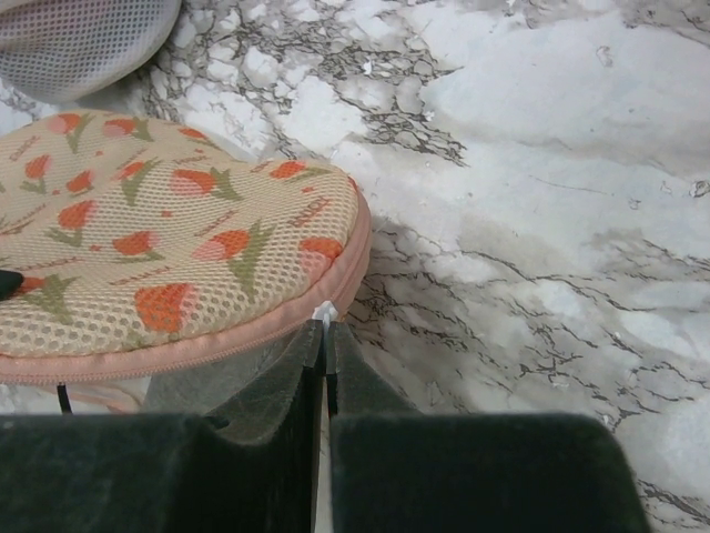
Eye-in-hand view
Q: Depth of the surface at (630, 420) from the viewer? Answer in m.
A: 0.194 m
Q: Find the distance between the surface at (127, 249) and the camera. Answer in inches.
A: 7.1 in
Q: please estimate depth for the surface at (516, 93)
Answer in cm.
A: 24.7 cm
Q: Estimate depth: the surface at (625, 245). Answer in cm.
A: 21.0 cm
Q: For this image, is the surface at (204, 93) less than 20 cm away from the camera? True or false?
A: false
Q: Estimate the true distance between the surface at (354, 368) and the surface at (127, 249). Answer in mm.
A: 121 mm
